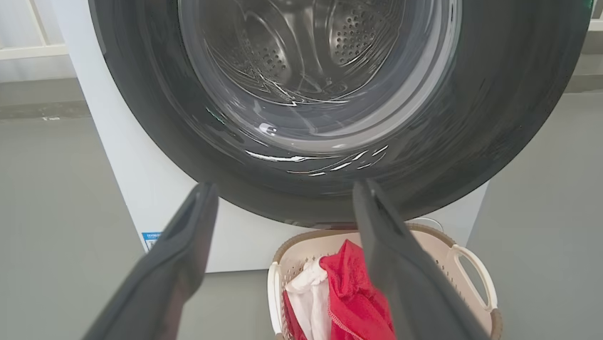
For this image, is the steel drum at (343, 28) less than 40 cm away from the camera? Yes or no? no
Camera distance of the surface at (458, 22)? I'd say 43.0 cm.
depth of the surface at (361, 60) Roughly 49.8 cm.
